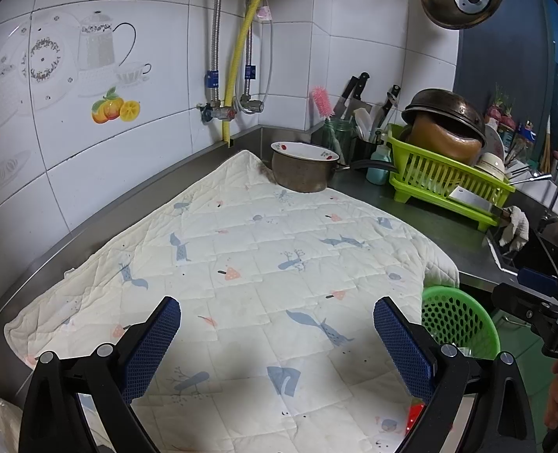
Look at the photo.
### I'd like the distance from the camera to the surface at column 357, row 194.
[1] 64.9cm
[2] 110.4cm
1

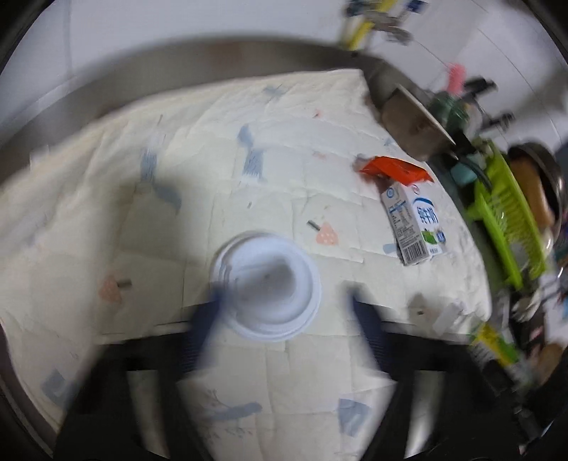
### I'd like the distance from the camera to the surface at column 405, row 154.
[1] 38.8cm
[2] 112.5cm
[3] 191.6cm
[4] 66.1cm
1

